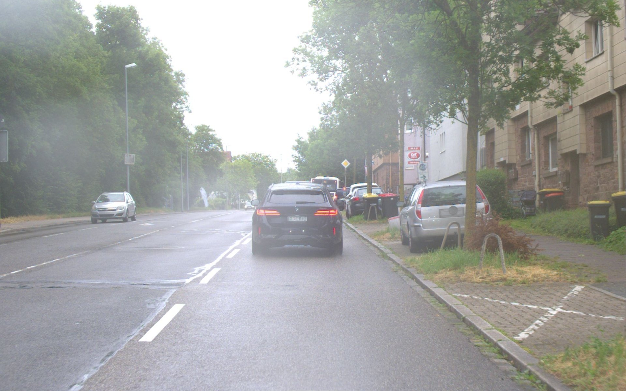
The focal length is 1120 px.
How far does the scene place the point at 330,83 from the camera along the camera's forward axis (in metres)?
46.7

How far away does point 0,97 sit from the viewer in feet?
173

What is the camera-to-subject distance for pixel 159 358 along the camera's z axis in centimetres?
946

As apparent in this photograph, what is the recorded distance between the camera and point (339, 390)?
8.26m

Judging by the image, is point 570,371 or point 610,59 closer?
point 570,371

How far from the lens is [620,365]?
26.7ft

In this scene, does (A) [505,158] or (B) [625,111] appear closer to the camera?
(B) [625,111]

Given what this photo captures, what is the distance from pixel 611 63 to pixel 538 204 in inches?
321

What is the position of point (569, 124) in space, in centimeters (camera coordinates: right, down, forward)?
(777, -201, 3354)

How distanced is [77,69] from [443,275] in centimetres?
4542

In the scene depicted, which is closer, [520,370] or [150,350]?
[520,370]

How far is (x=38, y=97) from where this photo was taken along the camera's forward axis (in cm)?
5423

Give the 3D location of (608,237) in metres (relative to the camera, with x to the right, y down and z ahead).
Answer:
(6.28, 0.97, 23.60)

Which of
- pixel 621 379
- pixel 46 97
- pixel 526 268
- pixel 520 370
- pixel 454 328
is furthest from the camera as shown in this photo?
pixel 46 97

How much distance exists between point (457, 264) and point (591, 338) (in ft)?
22.8

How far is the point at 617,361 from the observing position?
8.33m

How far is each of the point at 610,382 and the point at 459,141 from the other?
163 ft

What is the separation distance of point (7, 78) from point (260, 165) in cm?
3394

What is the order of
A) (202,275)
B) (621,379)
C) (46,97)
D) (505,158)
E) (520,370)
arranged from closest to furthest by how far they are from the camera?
(621,379) < (520,370) < (202,275) < (505,158) < (46,97)

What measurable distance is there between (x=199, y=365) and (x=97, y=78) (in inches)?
2432

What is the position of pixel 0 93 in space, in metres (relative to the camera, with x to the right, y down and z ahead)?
(-14.42, -4.54, 51.88)

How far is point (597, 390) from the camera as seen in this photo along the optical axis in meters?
7.72

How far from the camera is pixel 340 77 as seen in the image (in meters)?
46.2
